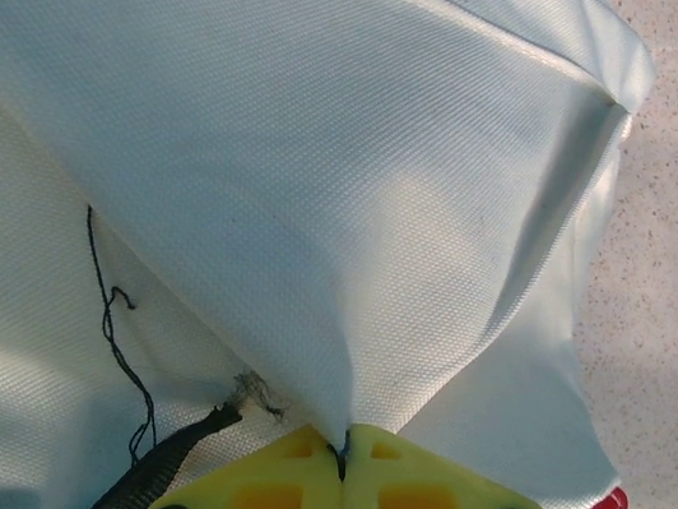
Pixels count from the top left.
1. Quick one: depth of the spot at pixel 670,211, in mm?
around 389 mm
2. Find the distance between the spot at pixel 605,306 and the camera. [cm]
around 35.8 cm
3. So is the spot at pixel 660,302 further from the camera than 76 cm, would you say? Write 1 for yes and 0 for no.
0
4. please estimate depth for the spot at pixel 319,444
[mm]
around 83 mm
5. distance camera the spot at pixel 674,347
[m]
around 0.406 m
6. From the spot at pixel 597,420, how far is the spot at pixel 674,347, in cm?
around 10.7 cm
